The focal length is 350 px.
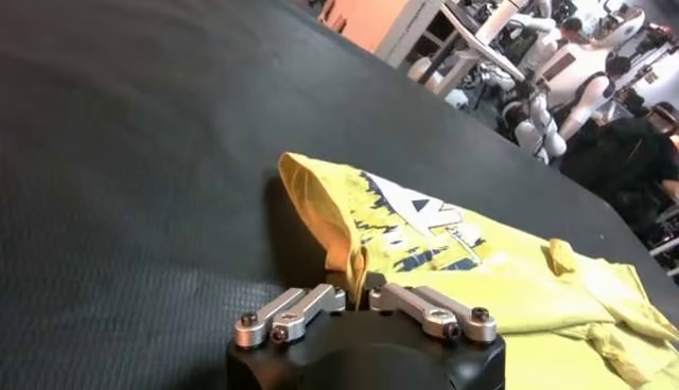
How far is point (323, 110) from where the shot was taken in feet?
1.18

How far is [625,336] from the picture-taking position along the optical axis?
36.6 centimetres

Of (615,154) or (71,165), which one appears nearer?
(71,165)

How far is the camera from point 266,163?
0.27 metres

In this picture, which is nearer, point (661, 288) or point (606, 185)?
point (661, 288)

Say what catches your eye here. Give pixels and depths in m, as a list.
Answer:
- T-shirt [467, 265]: 0.309 m

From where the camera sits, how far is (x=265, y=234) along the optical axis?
0.22 metres

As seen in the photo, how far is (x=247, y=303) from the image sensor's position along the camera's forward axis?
0.19m

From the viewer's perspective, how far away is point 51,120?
0.622 ft

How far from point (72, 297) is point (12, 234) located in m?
0.04

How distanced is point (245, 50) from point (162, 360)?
0.970ft

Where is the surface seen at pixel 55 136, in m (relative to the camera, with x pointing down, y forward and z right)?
(-0.032, 0.186, -0.153)

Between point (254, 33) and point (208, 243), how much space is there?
10.83 inches

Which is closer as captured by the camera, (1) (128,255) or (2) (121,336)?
(2) (121,336)

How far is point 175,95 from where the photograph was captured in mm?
255

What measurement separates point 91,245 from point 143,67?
152mm

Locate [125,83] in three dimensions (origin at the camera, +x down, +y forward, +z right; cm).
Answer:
(-7.7, 23.6, -14.7)

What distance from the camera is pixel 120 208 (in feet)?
0.60
